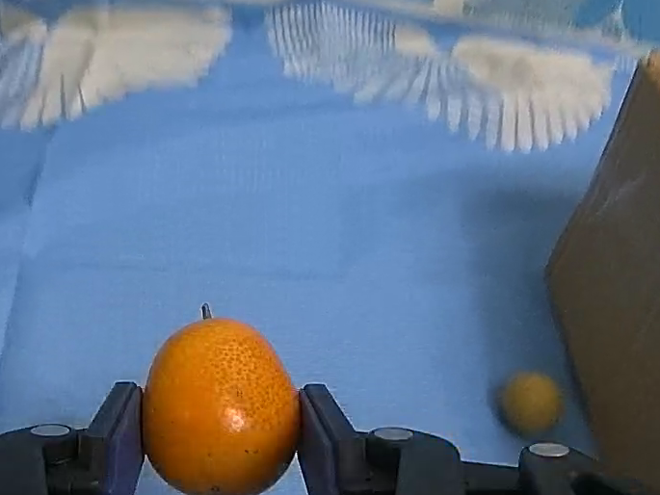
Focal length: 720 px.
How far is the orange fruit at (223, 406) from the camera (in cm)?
15.0
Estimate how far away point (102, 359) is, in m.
0.304
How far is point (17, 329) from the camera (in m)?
0.313
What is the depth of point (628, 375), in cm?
26.9
